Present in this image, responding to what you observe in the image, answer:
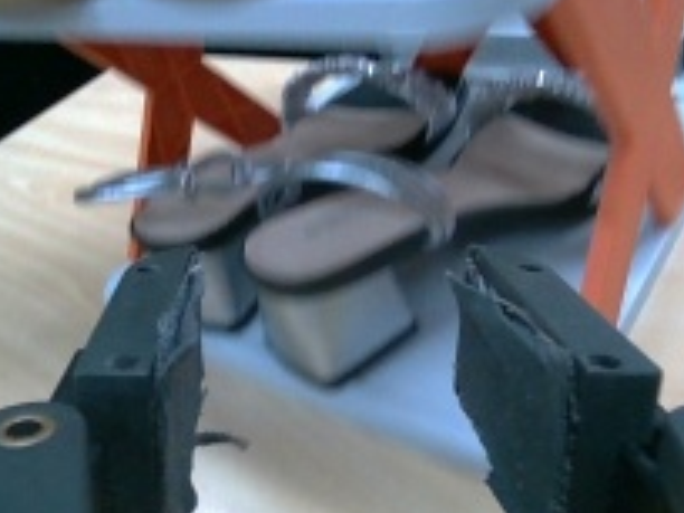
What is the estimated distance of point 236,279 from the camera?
318mm

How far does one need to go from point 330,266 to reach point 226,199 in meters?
0.074

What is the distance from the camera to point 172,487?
77mm

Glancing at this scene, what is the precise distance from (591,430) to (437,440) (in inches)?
7.66

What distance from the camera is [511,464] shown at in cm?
9.0

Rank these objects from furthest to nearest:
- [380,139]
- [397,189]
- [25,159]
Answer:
1. [25,159]
2. [380,139]
3. [397,189]

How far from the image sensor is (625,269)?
26.1 cm

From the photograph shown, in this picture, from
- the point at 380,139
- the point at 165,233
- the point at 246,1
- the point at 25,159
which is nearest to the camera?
the point at 246,1

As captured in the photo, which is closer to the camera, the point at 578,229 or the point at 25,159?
the point at 578,229

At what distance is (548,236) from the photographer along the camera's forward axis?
1.105 feet

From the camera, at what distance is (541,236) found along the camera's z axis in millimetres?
338

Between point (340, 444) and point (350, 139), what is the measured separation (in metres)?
0.186

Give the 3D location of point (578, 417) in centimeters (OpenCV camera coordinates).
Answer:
(2.3, 1.6, 7.5)

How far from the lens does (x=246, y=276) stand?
322 mm

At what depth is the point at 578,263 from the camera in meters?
0.320

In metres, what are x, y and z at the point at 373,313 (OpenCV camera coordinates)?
(0.012, 0.022, 0.284)

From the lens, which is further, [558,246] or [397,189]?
[558,246]

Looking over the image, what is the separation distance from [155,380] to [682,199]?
0.976 feet

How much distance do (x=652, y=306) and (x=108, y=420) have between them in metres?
0.275

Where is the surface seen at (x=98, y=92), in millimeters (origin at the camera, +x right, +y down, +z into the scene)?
(-217, -147, 633)

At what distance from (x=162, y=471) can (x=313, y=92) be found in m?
0.425

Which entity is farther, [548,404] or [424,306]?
[424,306]

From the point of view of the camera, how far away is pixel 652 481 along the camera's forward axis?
0.237 feet
